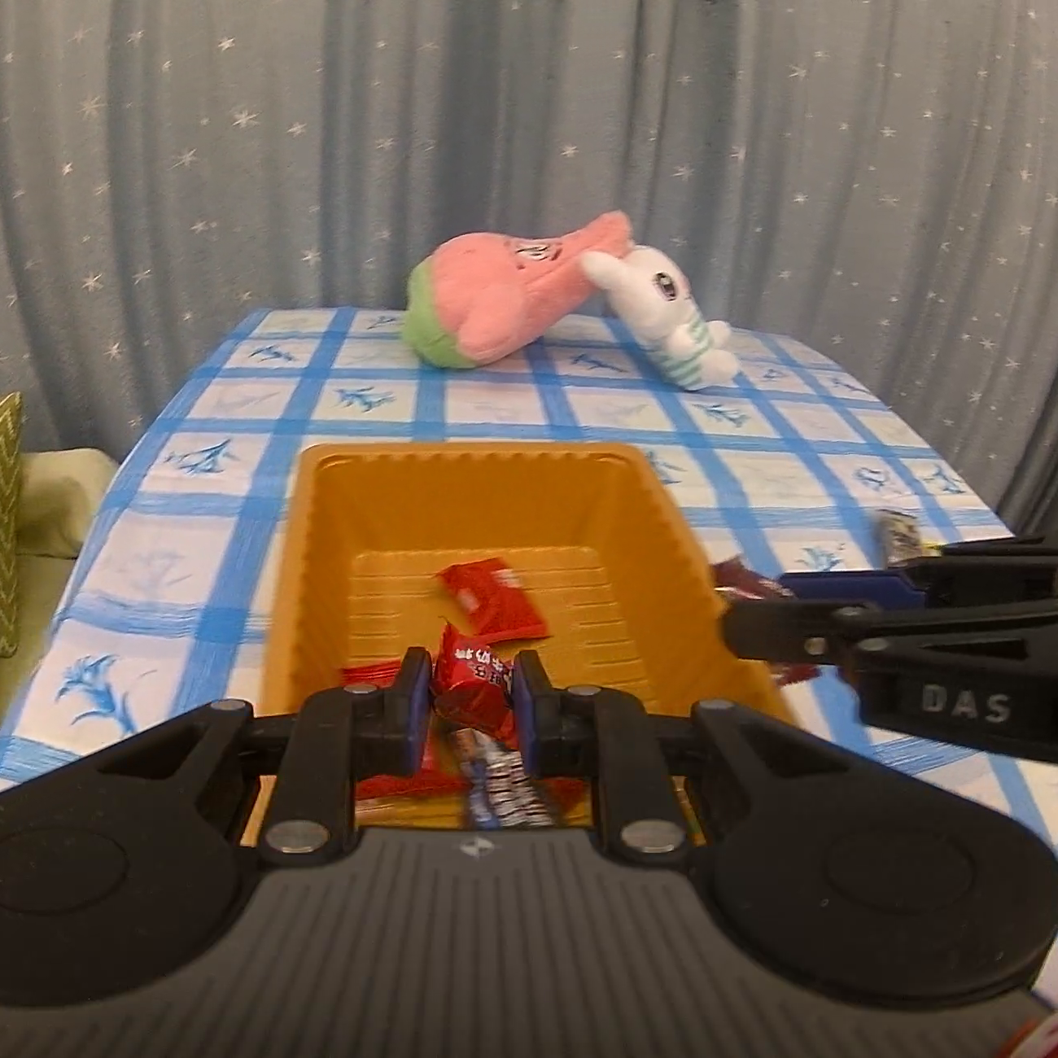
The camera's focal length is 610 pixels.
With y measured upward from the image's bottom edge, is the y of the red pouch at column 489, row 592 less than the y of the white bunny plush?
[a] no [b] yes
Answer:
[b] yes
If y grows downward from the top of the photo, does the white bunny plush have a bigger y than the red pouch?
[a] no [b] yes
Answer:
[a] no
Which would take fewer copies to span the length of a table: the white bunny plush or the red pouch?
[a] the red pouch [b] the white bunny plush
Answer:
[b] the white bunny plush
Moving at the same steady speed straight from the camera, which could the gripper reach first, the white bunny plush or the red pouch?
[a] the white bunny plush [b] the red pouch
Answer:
[b] the red pouch
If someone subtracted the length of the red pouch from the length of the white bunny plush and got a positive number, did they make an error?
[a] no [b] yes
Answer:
[a] no
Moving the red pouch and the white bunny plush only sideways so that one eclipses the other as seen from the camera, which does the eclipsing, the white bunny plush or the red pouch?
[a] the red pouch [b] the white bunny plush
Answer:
[a] the red pouch
